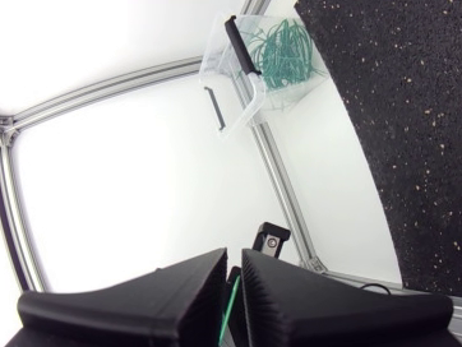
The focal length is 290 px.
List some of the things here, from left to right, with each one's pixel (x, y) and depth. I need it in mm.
green cable bundle: [282, 54], 531 mm
clear plastic bin: [290, 65], 526 mm

